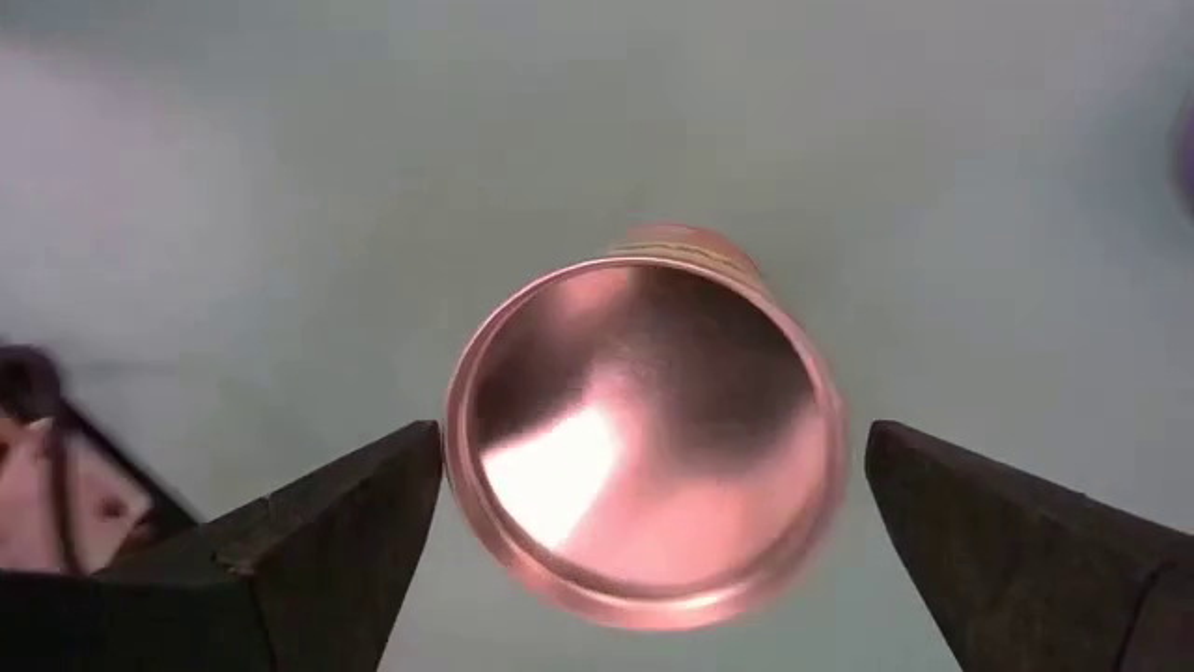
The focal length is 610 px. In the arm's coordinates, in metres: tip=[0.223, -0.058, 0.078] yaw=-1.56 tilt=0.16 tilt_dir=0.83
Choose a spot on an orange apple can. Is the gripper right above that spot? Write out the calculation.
Orange apple can: at (646, 458)
Going straight down, the gripper lands at: (658, 446)
Error right in the image: about -0.002 m
Error up in the image: about 0.001 m
Image right, in the arm's axes = (cos(yaw), sin(yaw)) = (cos(-1.56), sin(-1.56)) = (0.011, -1.000)
Image up, in the arm's axes = (-sin(yaw), cos(yaw)) = (1.000, 0.011)
Move = error right * image right + error up * image up = -0.002 * (0.011, -1.000) + 0.001 * (1.000, 0.011) = (0.001, 0.002) m
Goal = tip + move = (0.223, -0.058) + (0.001, 0.002) = (0.224, -0.056) m
Distance to move = sqrt(0.001^2 + 0.002^2) = 0.002 m
Lined up (within 0.02 m)? 0.002 < 0.02, so yes
